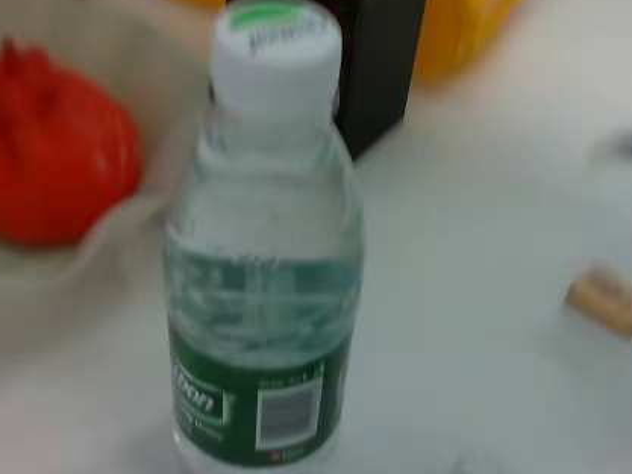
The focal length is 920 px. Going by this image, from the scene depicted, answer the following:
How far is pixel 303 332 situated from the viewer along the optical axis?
262mm

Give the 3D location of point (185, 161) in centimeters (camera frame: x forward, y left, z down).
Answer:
(39.2, 5.5, -3.2)

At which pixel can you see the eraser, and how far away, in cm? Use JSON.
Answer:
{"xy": [611, 300], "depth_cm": 39.5}

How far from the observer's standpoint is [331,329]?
26.8 centimetres

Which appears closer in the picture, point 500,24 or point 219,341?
point 219,341

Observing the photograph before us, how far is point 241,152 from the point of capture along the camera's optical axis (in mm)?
227

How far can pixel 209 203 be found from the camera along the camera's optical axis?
23.6 cm

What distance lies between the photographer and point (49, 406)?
13.66 inches

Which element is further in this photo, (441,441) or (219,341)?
(441,441)

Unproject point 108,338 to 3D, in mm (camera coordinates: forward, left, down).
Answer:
(372, 83, 41)

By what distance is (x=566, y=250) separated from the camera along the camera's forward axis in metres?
0.426

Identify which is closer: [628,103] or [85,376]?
[85,376]

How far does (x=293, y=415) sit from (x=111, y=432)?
0.088 meters

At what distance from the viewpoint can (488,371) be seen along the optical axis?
0.371m

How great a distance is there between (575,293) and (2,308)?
0.792ft

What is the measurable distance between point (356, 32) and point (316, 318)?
0.608ft

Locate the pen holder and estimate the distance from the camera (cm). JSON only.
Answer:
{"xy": [355, 8], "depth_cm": 39.8}

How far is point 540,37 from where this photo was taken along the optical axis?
1.842ft

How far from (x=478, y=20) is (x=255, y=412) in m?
0.296
